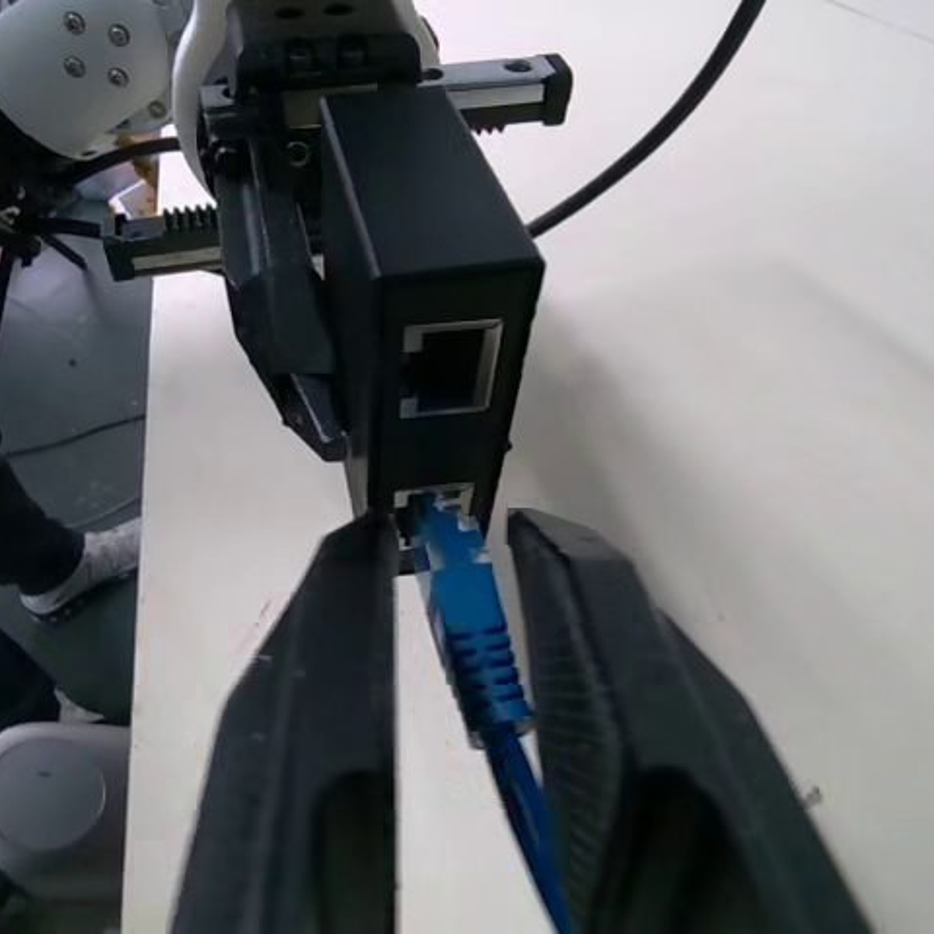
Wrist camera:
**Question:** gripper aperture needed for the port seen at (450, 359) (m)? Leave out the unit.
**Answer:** 0.012

